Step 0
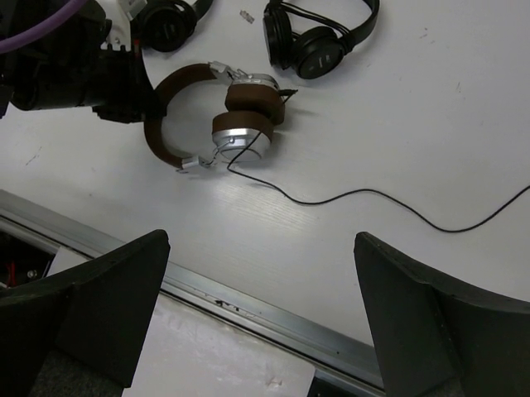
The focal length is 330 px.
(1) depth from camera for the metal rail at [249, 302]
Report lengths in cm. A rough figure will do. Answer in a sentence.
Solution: The camera depth at the metal rail at [249, 302] is 42 cm.
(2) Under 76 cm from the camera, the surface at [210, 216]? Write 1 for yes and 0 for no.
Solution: 1
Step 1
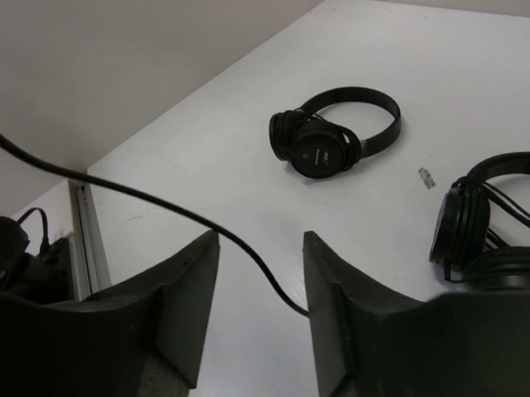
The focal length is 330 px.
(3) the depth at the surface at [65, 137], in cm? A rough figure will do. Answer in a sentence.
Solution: Seen from the camera, the surface at [65, 137] lies at a depth of 65 cm.
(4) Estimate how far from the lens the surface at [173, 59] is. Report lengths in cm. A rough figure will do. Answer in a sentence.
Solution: In camera coordinates, the surface at [173, 59] has a depth of 68 cm.
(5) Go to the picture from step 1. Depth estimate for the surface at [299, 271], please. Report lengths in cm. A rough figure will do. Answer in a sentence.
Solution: Relative to the camera, the surface at [299, 271] sits at a depth of 35 cm.
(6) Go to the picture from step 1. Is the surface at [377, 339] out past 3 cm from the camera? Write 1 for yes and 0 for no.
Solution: 1
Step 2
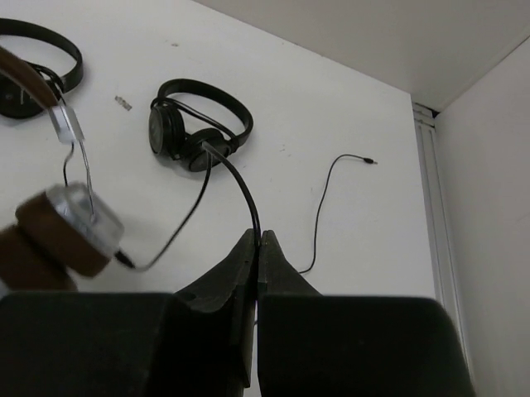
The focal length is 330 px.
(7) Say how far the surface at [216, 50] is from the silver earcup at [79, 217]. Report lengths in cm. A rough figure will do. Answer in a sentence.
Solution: The segment joining the surface at [216, 50] and the silver earcup at [79, 217] has a length of 47 cm.
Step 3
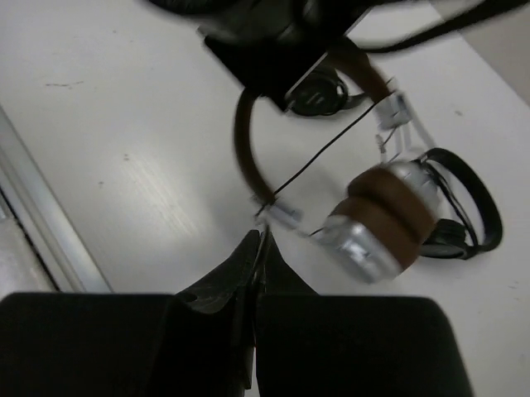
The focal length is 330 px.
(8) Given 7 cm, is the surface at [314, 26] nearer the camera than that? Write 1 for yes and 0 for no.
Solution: 0
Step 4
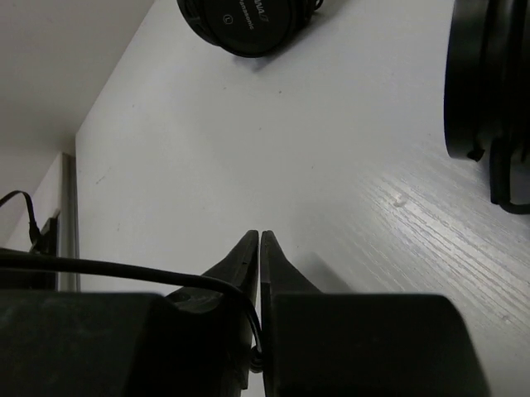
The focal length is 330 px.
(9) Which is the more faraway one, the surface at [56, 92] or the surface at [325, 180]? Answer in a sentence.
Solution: Between the surface at [56, 92] and the surface at [325, 180], the more distant from the lens is the surface at [56, 92].
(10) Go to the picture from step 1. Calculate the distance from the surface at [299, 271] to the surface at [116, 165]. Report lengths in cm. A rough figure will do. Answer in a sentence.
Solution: The surface at [299, 271] and the surface at [116, 165] are 48 cm apart.
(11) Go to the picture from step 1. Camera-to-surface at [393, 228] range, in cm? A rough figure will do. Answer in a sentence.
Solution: Measured from the camera, the surface at [393, 228] is 33 cm away.
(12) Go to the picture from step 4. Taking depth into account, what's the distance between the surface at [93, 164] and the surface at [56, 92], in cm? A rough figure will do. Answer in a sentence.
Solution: A string stretched from the surface at [93, 164] to the surface at [56, 92] would measure 21 cm.
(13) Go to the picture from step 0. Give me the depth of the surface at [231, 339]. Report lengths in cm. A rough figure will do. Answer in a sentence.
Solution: The estimated depth of the surface at [231, 339] from the camera is 40 cm.
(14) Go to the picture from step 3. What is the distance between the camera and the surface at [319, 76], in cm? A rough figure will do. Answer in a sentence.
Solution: The distance from the camera to the surface at [319, 76] is 39 cm.
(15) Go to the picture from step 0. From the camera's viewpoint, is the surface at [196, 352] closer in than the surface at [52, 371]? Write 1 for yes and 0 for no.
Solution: 0
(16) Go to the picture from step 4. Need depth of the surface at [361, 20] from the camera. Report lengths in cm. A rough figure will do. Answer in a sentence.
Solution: Measured from the camera, the surface at [361, 20] is 19 cm away.
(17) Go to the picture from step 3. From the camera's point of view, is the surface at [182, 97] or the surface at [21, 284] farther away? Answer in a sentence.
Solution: Of the pair the surface at [21, 284] and the surface at [182, 97], the one farther out is the surface at [182, 97].
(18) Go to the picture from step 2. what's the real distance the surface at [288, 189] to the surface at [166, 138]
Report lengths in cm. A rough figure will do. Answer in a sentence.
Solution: Taking depth into account, the surface at [288, 189] and the surface at [166, 138] are 20 cm apart.
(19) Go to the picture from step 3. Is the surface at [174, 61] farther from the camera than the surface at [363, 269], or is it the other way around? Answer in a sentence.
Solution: Of the pair the surface at [174, 61] and the surface at [363, 269], the one farther out is the surface at [174, 61].
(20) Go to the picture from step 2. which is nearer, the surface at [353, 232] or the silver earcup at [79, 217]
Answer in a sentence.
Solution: Comparing the surface at [353, 232] and the silver earcup at [79, 217], the smaller distance from the camera belongs to the silver earcup at [79, 217].
